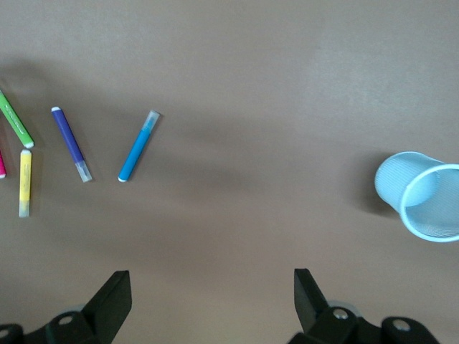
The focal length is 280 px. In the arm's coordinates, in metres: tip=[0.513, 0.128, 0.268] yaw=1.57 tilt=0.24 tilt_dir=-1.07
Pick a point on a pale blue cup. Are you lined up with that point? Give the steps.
Pale blue cup: pixel (431, 218)
Where the gripper would land: (259, 171)
Gap right in the picture ~ 0.224 m
Gap up in the picture ~ -0.043 m
Picture right, in the arm's axes = (cos(yaw), sin(yaw)) = (cos(1.57), sin(1.57)) = (0.001, 1.000)
Picture up, in the arm's axes = (-sin(yaw), cos(yaw)) = (-1.000, 0.001)
Move = gap right * picture right + gap up * picture up = 0.224 * (0.001, 1.000) + (-0.043) * (-1.000, 0.001) = (0.043, 0.224) m
Goal = tip + move = (0.513, 0.128) + (0.043, 0.224) = (0.556, 0.352) m
Distance to move = sqrt(0.043**2 + 0.224**2) = 0.228 m
Lined up (within 0.02 m)? 0.228 >= 0.02, so no
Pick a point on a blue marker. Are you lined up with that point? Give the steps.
Blue marker: pixel (140, 141)
Where the gripper would land: (259, 171)
Gap right in the picture ~ -0.188 m
Gap up in the picture ~ 0.046 m
Picture right, in the arm's axes = (cos(yaw), sin(yaw)) = (cos(1.57), sin(1.57)) = (0.001, 1.000)
Picture up, in the arm's axes = (-sin(yaw), cos(yaw)) = (-1.000, 0.001)
Move = gap right * picture right + gap up * picture up = -0.188 * (0.001, 1.000) + 0.046 * (-1.000, 0.001) = (-0.046, -0.188) m
Goal = tip + move = (0.513, 0.128) + (-0.046, -0.188) = (0.467, -0.060) m
Distance to move = sqrt((-0.046)**2 + (-0.188)**2) = 0.194 m
Lined up (within 0.02 m)? 0.194 >= 0.02, so no
